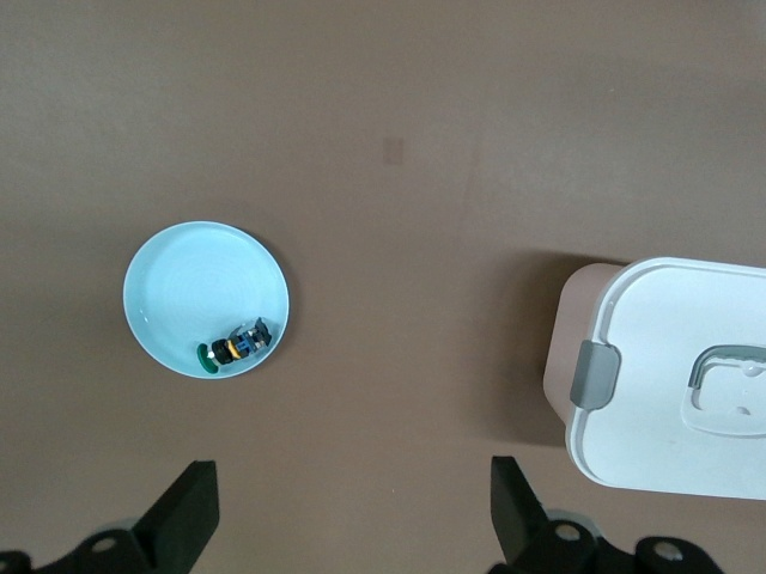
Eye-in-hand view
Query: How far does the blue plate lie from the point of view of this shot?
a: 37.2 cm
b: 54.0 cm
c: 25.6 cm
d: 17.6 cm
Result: b: 54.0 cm
